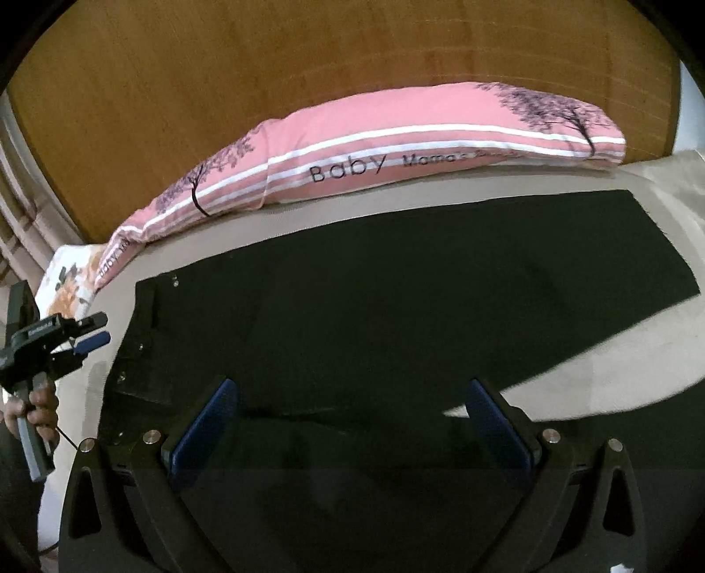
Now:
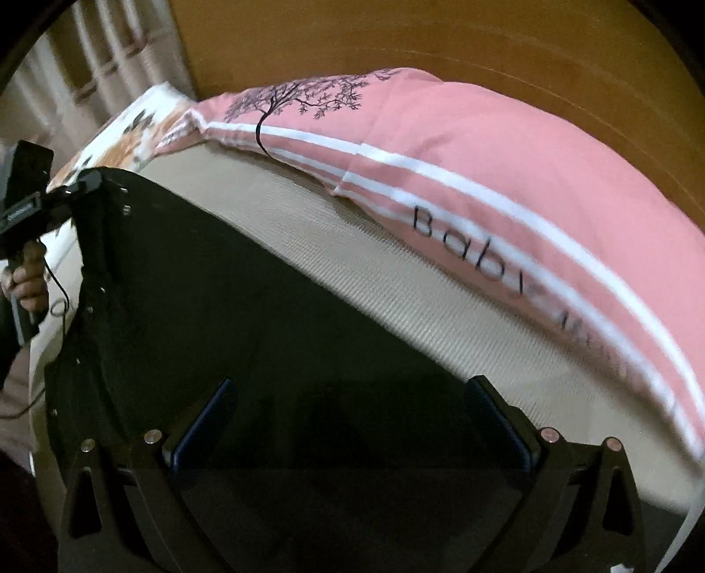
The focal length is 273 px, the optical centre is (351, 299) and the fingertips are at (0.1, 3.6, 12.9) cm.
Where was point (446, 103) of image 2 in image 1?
[296, 122]
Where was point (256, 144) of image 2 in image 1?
[195, 210]
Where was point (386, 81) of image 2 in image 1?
[259, 132]
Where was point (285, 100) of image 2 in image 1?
[202, 173]
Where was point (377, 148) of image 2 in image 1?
[277, 156]
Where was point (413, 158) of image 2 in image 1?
[295, 150]
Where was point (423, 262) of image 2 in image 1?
[328, 199]
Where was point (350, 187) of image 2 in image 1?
[273, 184]
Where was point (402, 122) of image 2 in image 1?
[281, 141]
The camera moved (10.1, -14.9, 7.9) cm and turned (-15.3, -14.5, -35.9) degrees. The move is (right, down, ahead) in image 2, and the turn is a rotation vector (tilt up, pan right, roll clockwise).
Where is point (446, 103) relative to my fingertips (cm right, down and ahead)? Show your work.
Same point in image 1: (296, 122)
Lens distortion: too large to triangulate
Depth: about 13.9 cm
Right of the camera: about 6.4 cm
Down from the camera: about -13.1 cm
From the fingertips = (right, down, depth) - fingertips = (6.4, -13.1, 13.9) - (0.1, 3.6, 12.9) = (6.3, -16.7, 1.0) cm
If I closed now, would that point be between the fingertips? no
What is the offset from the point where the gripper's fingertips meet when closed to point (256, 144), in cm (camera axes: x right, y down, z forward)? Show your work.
Same point in image 1: (195, 210)
Lens distortion: noticeable, but triangulation still works here
Corrected for the turn = (195, 210) rotated by (15.3, 14.5, 35.9) degrees = (363, 71)
Parallax in x = 363 - 256 = 107 px
Pixels from centre = 363 - 351 = 12 px
Depth = (focal length * move right - pixels from centre * move ahead) / parallax = (273 * 10.1 - 12 * 7.9) / 107 = (2757.3 - 94.8) / 107 = 2662.5 / 107 = 24.9 cm
Right of the camera: about -10.3 cm
Down from the camera: about -16.9 cm
From the fingertips = (right, down, depth) - fingertips = (-10.3, -16.9, 24.9) - (0.1, 3.6, 12.9) = (-10.4, -20.5, 12.0) cm
If I closed now, would that point be between the fingertips? no
